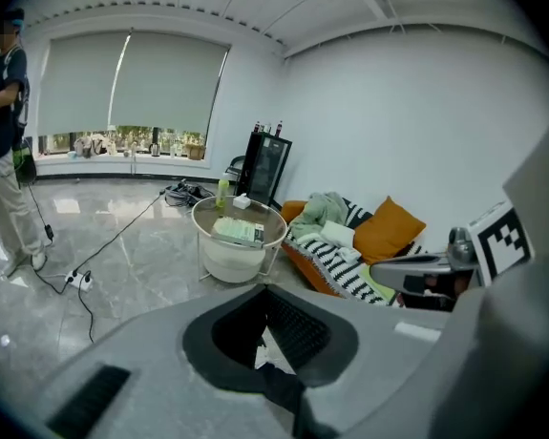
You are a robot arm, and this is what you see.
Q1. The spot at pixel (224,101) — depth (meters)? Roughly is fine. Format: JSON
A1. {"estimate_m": 1.94}

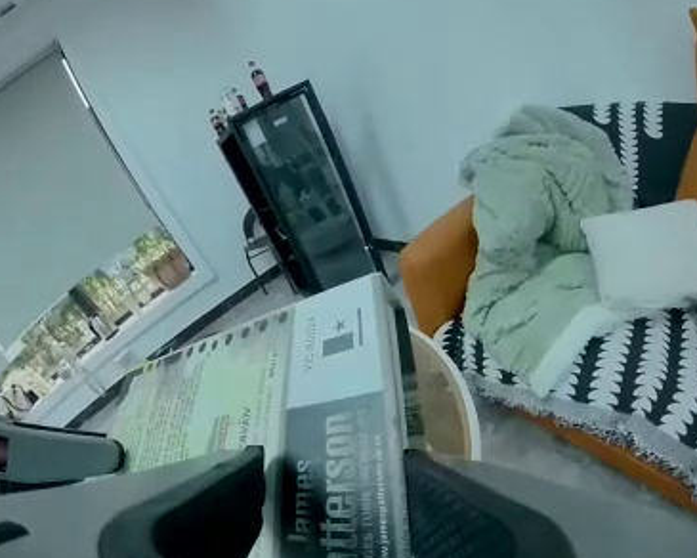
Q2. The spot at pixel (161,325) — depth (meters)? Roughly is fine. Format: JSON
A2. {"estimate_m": 1.98}

